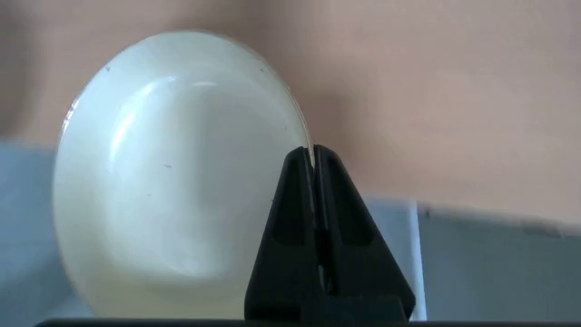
[request] please estimate depth for the point at 325,97
[reply] 215 mm
[request] Estimate how far the point at 457,32 lies from the point at 509,53 in the physical scene.
[reply] 36 mm
[request] I wonder if the point at 66,32 is further away from the camera than the point at 509,53. Yes or no?
[reply] Yes
[request] From where the camera is, is the point at 59,44 the more distant one compared to the point at 349,62? Yes or no?
[reply] Yes
[request] Which is nearest the camera out of the point at 82,20 and the point at 457,32?
[reply] The point at 457,32
[request] What is the distance between the point at 59,44 and the point at 82,20, measured point to point?
[reply] 31 mm
